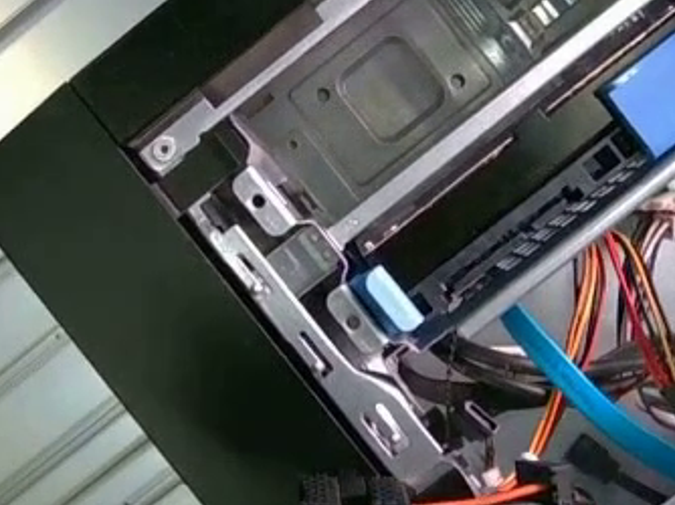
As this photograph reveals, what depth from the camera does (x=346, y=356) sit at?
195 mm

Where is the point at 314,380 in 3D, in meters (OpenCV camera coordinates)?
(-0.005, 0.029, 0.182)

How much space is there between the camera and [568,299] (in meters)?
0.331

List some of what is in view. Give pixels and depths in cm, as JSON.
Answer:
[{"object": "blue clip", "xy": [378, 304], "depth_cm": 18.2}]

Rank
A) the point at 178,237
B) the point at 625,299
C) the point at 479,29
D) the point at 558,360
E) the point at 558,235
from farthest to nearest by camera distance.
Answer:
the point at 479,29 > the point at 625,299 > the point at 558,360 > the point at 558,235 > the point at 178,237

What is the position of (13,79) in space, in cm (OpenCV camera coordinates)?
(-14.4, -7.6, 34.4)

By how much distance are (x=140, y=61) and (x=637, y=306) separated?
217 millimetres

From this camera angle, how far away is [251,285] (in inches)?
7.02

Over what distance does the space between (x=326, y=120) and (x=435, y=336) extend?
16.0 cm

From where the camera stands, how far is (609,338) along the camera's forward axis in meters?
0.298

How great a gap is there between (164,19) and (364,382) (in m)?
0.091

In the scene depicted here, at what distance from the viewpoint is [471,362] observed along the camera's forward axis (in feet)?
0.914

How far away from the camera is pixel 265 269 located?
178mm

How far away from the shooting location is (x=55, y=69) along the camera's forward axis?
1.127 ft

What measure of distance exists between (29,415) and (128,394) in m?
0.205

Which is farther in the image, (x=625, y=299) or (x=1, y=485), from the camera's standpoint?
(x=1, y=485)

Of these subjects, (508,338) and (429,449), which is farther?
(508,338)

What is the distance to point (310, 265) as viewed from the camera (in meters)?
0.191
